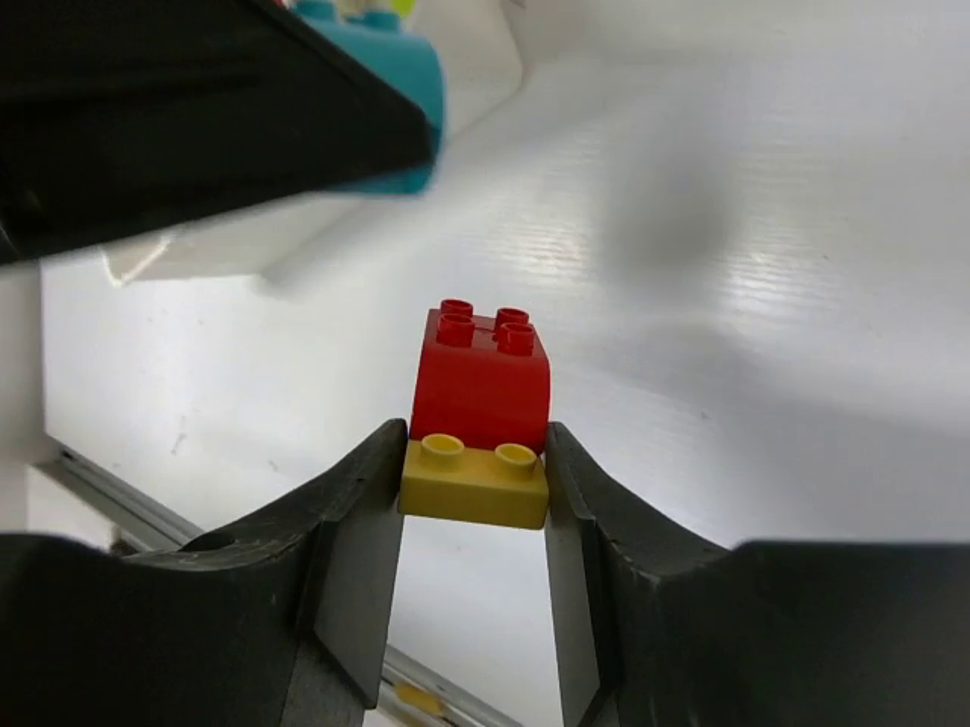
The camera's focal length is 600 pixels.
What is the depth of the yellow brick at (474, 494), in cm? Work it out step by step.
Real span ≈ 1.5 cm
Edge pixels: (471, 521), (480, 450)
Span in pixels = √((480 - 471)² + (521 - 450)²) = 72 px
Depth = focal length × real span / span in pixels = 600 × 1.5 / 72 = 12.5 cm
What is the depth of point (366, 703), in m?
0.100
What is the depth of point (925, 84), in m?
0.207
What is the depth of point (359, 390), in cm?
37.2
